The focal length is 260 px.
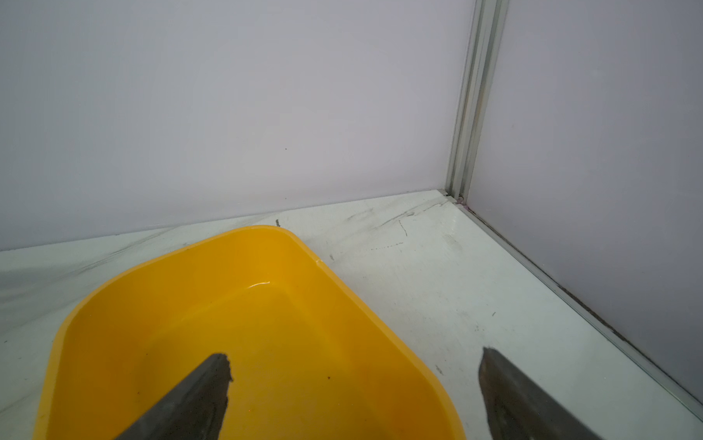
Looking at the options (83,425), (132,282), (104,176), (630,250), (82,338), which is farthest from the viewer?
(104,176)

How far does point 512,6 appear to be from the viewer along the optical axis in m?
0.345

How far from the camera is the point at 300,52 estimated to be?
34.5 cm

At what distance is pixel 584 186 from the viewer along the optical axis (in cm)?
29.3

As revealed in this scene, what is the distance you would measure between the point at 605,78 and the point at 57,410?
0.475 metres

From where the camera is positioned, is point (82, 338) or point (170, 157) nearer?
point (82, 338)

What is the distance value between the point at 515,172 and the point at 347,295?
0.331m

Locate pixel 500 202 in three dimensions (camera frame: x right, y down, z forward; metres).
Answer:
(0.237, -0.027, 0.416)

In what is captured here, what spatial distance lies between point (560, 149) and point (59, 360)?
0.471 metres

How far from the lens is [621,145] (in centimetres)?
25.6

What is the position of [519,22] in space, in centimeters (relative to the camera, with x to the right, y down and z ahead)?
(22.0, -24.3, 33.9)

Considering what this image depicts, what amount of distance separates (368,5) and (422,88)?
133 millimetres

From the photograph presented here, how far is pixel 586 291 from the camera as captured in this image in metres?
0.309

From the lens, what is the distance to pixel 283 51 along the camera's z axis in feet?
1.113

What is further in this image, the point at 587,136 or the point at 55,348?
the point at 587,136

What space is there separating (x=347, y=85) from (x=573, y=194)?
315 mm

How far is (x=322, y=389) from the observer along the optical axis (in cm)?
19.4

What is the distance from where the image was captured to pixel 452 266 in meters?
0.304

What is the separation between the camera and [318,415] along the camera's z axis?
18.1 cm

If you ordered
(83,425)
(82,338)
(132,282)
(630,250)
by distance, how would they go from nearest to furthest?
(83,425), (82,338), (132,282), (630,250)

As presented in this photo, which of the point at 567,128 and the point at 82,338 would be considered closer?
the point at 82,338

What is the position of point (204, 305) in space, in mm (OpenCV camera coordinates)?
(-139, 75, 247)

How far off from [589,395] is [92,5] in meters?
0.571
